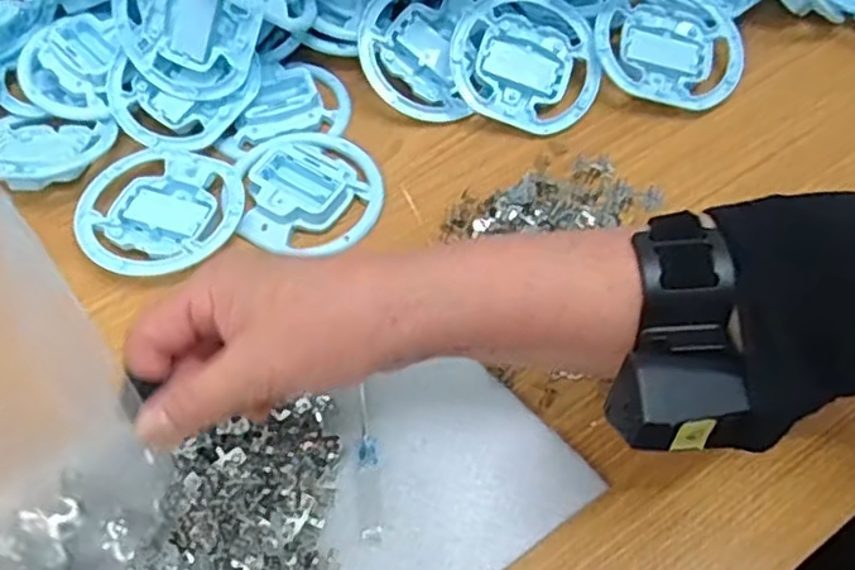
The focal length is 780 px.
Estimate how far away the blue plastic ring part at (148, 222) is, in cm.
51.1
